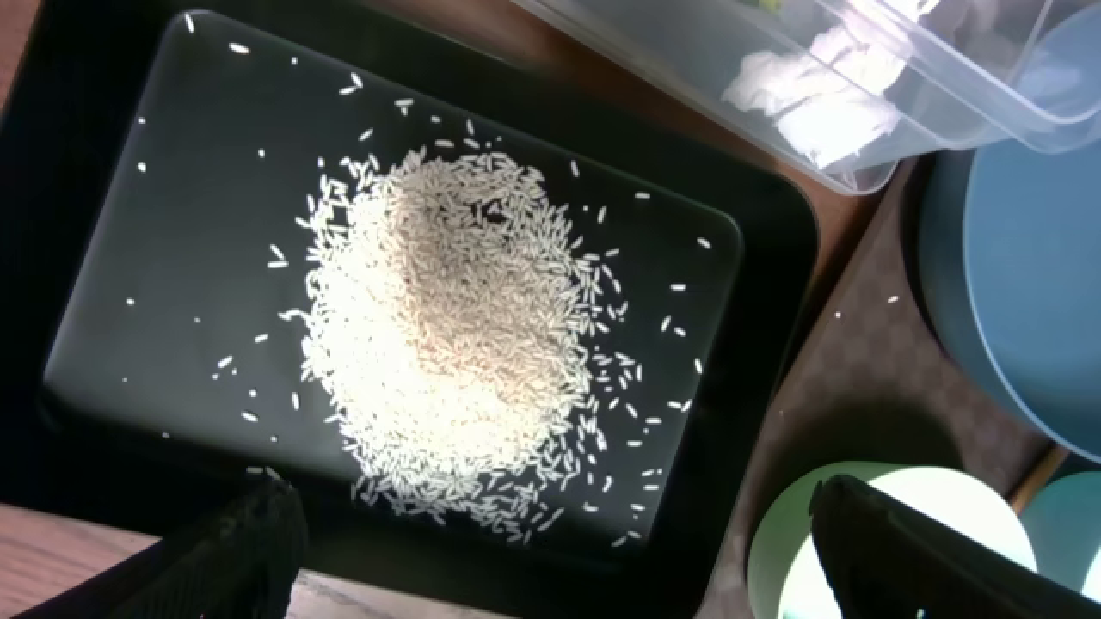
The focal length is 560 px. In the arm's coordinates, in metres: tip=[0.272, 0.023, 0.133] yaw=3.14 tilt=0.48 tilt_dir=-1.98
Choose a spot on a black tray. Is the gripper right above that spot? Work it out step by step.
Black tray: at (90, 471)
Going straight down, the gripper lands at: (484, 385)
Error right in the picture ≈ -0.142 m
Error up in the picture ≈ -0.026 m
Picture right, in the arm's axes = (cos(yaw), sin(yaw)) = (cos(3.14), sin(3.14)) = (-1.000, 0.002)
Picture up, in the arm's axes = (-sin(yaw), cos(yaw)) = (-0.002, -1.000)
Move = error right × picture right + error up × picture up = -0.142 × (-1.000, 0.002) + (-0.026) × (-0.002, -1.000) = (0.142, 0.026) m
Target = tip + move = (0.272, 0.023) + (0.142, 0.026) = (0.414, 0.049) m
Distance to move = √(0.142² + 0.026²) = 0.144 m
Lined up (within 0.02 m)? 0.144 ≥ 0.02, so no
